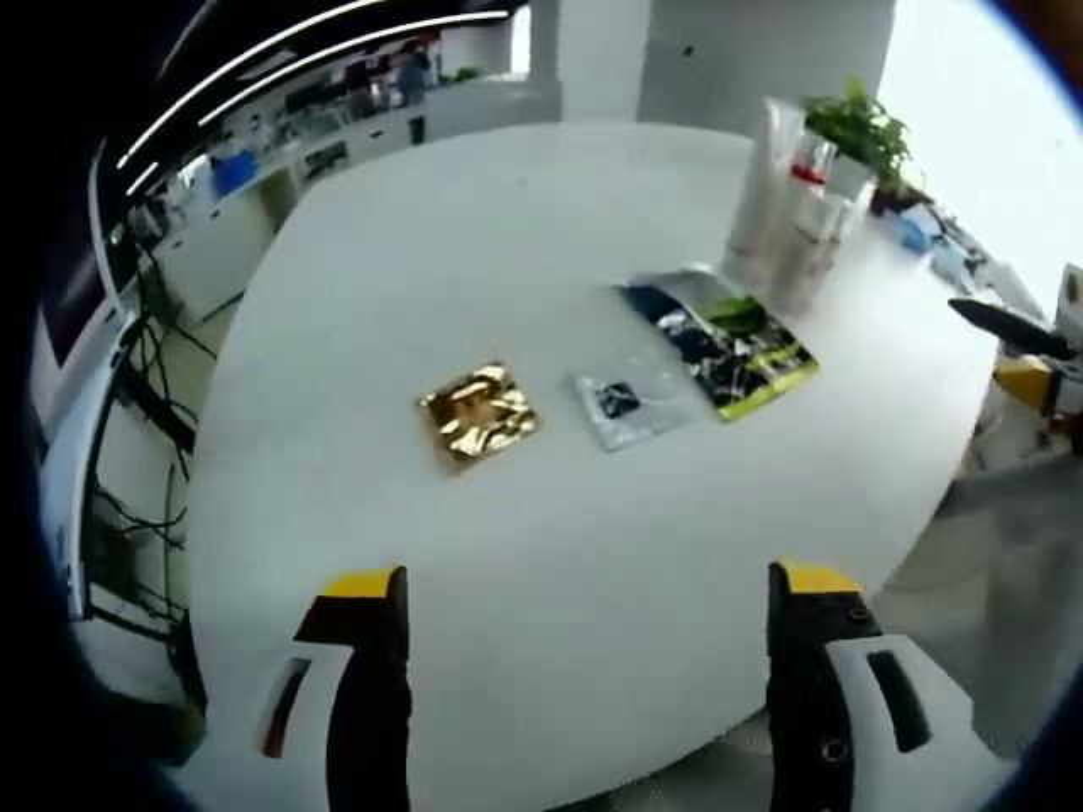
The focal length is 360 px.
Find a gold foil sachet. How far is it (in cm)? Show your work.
Position in the image: (479, 413)
Edge pixels: (436, 435), (521, 393)
Size in the image = sqrt((521 - 436)^2 + (435 - 393)^2) = 95 px
Physical size: about 6.0 cm
Distance = focal length * physical size / size in the image = 360 * 6.0 / 95 = 22.7 cm
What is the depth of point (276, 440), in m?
0.20
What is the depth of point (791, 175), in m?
0.23
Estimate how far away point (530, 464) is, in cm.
19.9
